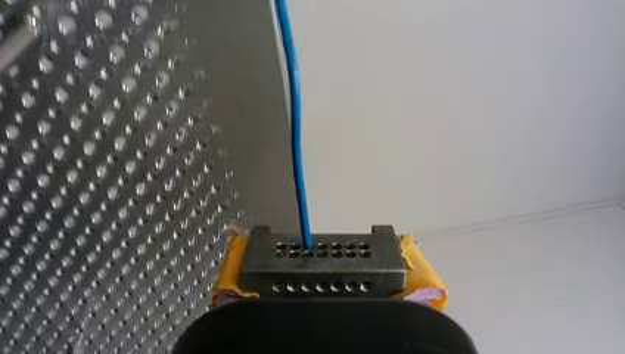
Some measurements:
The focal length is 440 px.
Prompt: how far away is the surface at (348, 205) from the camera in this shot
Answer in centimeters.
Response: 121.3

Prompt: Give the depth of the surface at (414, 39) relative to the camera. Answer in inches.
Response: 37.4

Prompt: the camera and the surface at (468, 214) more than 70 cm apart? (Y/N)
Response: Y

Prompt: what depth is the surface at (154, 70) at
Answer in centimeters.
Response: 26.5

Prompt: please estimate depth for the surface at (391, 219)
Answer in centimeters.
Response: 126.9

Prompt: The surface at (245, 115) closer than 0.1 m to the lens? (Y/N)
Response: N

